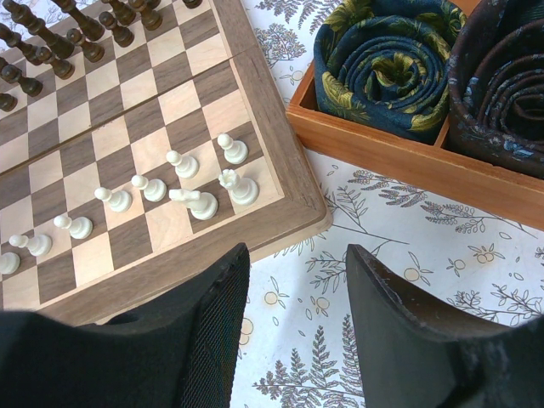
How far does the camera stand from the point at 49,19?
1.373ft

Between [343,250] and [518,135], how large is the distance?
117 mm

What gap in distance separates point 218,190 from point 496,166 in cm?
16.2

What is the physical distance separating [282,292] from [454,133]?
137 millimetres

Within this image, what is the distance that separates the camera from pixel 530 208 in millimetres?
177

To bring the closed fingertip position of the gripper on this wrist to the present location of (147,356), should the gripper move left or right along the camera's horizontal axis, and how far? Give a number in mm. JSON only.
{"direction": "left", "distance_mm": 28}

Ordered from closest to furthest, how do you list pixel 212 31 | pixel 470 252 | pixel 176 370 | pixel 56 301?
pixel 176 370, pixel 470 252, pixel 56 301, pixel 212 31

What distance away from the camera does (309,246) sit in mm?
237

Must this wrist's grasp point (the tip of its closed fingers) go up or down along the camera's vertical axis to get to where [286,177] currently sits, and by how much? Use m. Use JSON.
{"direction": "up", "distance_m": 0.037}

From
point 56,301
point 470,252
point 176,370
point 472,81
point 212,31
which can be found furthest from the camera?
point 212,31

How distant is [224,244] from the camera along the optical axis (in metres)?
0.231

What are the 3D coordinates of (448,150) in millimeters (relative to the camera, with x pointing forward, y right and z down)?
(177, 88, -27)

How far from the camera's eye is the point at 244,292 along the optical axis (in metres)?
0.137

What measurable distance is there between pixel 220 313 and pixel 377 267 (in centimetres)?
4.9

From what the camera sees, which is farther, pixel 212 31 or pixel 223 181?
pixel 212 31

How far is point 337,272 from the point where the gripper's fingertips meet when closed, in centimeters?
8.6

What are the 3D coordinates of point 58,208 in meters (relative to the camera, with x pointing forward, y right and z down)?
(0.286, -0.159, 0.004)

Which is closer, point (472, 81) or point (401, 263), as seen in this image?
point (472, 81)

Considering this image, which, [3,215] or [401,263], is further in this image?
[3,215]

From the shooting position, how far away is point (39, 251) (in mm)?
274

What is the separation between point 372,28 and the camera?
0.719ft

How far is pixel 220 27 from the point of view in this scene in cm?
29.2

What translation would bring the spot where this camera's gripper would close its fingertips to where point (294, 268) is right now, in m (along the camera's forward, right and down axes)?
(0.088, 0.004, 0.021)

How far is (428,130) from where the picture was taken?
0.607ft

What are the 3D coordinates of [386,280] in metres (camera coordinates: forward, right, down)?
(0.099, 0.032, 0.021)

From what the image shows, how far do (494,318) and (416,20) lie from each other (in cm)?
17.4

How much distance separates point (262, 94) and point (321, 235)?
0.106 metres
